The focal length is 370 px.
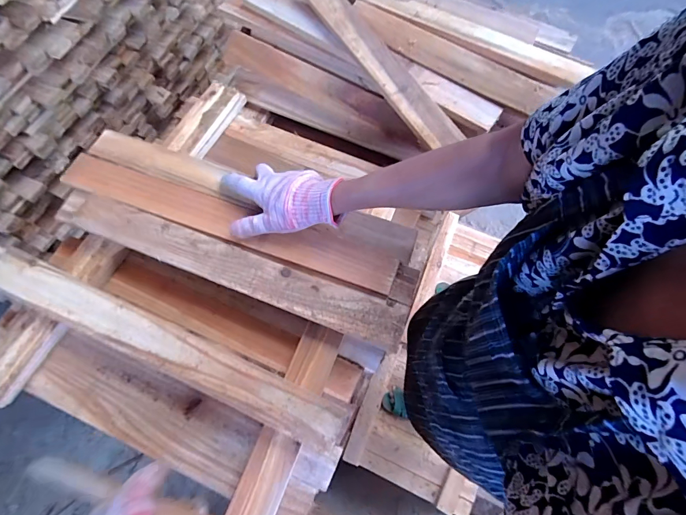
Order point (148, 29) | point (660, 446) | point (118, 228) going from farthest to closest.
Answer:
point (148, 29) > point (118, 228) > point (660, 446)

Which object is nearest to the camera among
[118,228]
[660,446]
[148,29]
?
[660,446]

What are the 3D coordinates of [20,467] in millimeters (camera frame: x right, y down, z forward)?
(-1201, 784, 1365)

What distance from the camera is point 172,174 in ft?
1.788

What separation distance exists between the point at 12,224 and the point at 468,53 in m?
0.952

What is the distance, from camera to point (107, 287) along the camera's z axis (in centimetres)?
53.8

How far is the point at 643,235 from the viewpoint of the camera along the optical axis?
19.4 centimetres

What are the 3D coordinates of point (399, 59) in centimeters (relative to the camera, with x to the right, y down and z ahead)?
(9.4, -33.0, 60.9)

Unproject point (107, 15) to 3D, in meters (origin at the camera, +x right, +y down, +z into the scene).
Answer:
(-0.494, -0.509, 0.770)

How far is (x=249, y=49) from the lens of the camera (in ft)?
2.185

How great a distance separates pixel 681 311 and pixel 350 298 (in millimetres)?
335

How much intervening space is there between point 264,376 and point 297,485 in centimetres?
14.1

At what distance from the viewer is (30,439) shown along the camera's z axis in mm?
1516

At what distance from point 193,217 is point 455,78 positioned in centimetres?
46.4

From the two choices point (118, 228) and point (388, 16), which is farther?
point (388, 16)

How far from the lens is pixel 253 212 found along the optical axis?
1.712ft

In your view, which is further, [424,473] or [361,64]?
[424,473]

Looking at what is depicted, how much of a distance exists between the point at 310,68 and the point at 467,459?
2.190ft

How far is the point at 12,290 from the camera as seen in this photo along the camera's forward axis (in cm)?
47.4

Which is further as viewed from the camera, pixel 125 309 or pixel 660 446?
pixel 125 309

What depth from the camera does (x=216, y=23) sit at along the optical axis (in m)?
1.031

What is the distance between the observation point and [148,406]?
18.91 inches

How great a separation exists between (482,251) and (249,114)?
1.075 meters
